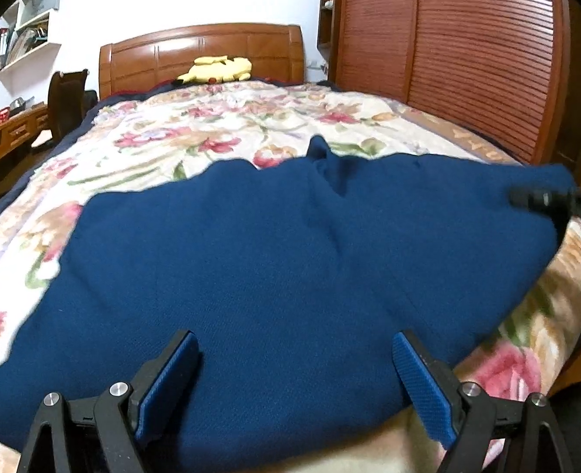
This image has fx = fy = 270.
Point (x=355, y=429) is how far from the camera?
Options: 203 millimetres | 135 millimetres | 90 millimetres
90 millimetres
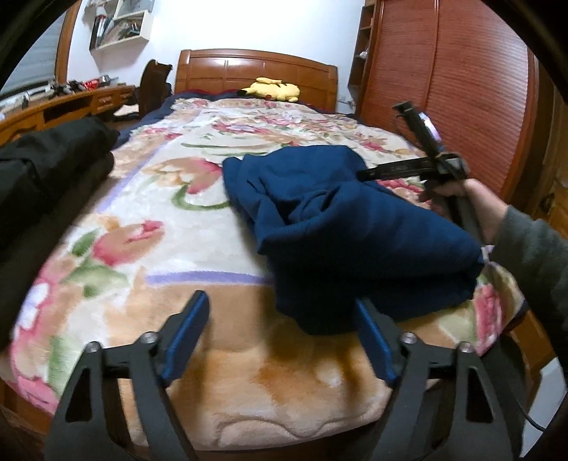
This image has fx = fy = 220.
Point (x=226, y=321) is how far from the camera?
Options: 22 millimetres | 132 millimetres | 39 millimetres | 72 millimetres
132 millimetres
